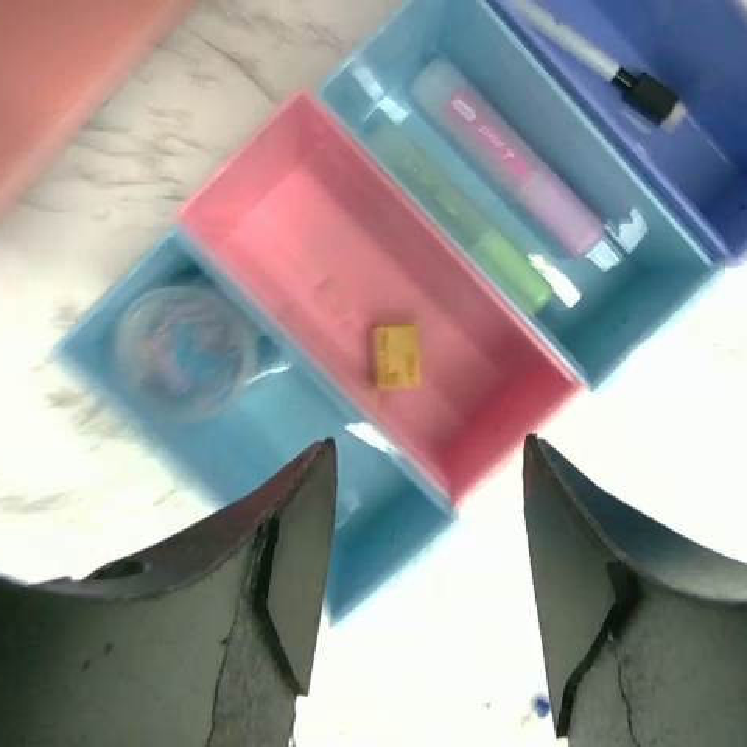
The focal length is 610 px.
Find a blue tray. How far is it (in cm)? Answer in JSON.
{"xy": [389, 514], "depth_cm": 31.2}
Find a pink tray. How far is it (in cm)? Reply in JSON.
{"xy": [307, 224], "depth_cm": 30.6}
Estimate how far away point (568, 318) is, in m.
0.32
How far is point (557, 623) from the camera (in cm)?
10.5
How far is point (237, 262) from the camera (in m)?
0.27
